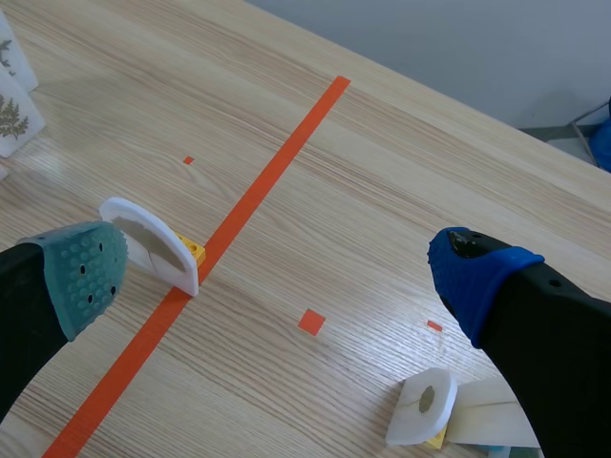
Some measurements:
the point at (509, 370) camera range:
8 cm
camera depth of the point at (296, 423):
30 cm
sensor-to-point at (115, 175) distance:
38 cm
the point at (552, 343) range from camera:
7 cm
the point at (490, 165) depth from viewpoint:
48 cm
